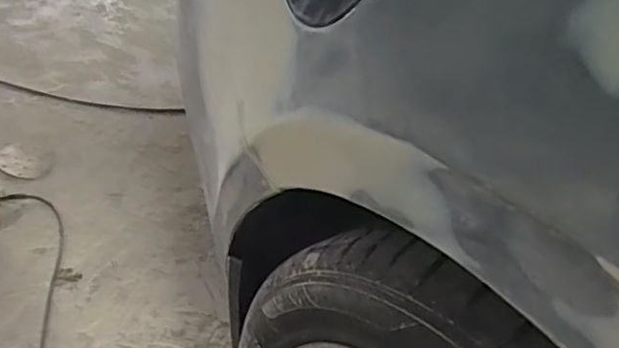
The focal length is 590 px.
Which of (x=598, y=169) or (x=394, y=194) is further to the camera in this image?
(x=394, y=194)

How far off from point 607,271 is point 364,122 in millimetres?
165

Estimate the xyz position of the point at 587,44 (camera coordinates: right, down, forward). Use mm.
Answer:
(113, -52, 264)

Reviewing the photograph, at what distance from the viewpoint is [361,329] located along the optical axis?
0.449 meters

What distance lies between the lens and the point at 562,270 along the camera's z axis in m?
0.259

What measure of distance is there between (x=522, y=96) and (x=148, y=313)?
2.955ft

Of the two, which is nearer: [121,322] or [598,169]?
[598,169]

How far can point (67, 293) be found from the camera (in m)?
1.041

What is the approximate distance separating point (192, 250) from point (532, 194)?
99.2 centimetres

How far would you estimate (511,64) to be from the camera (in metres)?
0.293

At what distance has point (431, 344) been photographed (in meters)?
0.386

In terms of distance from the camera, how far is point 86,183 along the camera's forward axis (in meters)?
1.235

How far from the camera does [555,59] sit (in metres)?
0.275

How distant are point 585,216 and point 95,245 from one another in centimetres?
104.9

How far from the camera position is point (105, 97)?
165.9 centimetres

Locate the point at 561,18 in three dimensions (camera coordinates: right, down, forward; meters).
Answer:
(0.107, -0.066, 0.278)

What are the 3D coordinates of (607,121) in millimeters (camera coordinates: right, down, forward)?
(115, -20, 250)

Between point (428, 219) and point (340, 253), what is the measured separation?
6.93 inches

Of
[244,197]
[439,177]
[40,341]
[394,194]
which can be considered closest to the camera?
[439,177]

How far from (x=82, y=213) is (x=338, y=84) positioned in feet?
3.158

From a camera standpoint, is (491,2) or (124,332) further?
(124,332)

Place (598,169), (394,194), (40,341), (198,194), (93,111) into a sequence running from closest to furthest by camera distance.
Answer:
1. (598,169)
2. (394,194)
3. (40,341)
4. (198,194)
5. (93,111)

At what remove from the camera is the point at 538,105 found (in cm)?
27.7
